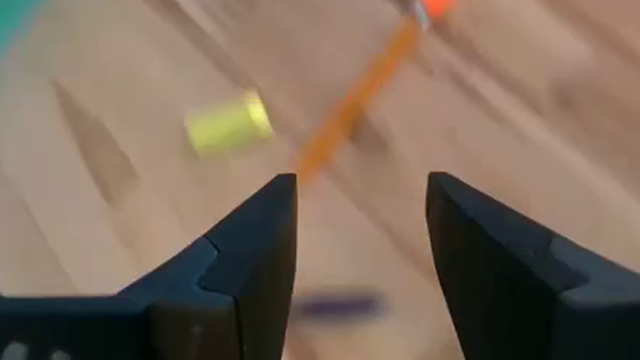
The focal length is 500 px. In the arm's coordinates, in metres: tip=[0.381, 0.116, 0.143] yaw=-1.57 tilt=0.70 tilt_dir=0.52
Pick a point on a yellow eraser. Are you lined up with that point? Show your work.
Yellow eraser: at (230, 120)
Going straight down, the gripper lands at: (461, 212)
Error right in the image: about -0.126 m
Error up in the image: about 0.053 m
Image right, in the arm's axes = (cos(yaw), sin(yaw)) = (cos(-1.57), sin(-1.57)) = (0.001, -1.000)
Image up, in the arm's axes = (-sin(yaw), cos(yaw)) = (1.000, 0.001)
Move = error right * image right + error up * image up = -0.126 * (0.001, -1.000) + 0.053 * (1.000, 0.001) = (0.053, 0.126) m
Goal = tip + move = (0.381, 0.116) + (0.053, 0.126) = (0.434, 0.242) m
Length of the move = sqrt(0.053^2 + 0.126^2) = 0.137 m
Lined up (within 0.02 m)? 0.137 >= 0.02, so no
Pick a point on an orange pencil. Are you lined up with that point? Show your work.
Orange pencil: at (356, 96)
Going straight down, the gripper lands at: (461, 212)
Error right in the image: about -0.050 m
Error up in the image: about 0.062 m
Image right, in the arm's axes = (cos(yaw), sin(yaw)) = (cos(-1.57), sin(-1.57)) = (0.001, -1.000)
Image up, in the arm's axes = (-sin(yaw), cos(yaw)) = (1.000, 0.001)
Move = error right * image right + error up * image up = -0.050 * (0.001, -1.000) + 0.062 * (1.000, 0.001) = (0.062, 0.050) m
Goal = tip + move = (0.381, 0.116) + (0.062, 0.050) = (0.443, 0.166) m
Length of the move = sqrt(0.062^2 + 0.050^2) = 0.080 m
Lined up (within 0.02 m)? 0.080 >= 0.02, so no
